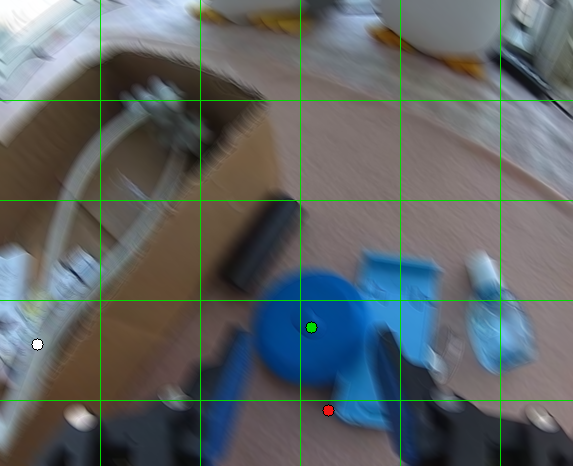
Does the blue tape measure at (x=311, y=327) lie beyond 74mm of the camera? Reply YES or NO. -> YES
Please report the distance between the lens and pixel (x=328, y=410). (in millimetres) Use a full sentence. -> The distance from the camera to pixel (x=328, y=410) is 129mm.
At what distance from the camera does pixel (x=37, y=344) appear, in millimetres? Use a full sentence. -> The estimated depth of pixel (x=37, y=344) from the camera is 122mm.
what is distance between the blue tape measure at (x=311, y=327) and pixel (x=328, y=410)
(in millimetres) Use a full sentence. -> The blue tape measure at (x=311, y=327) and pixel (x=328, y=410) sit about 41mm from each other.
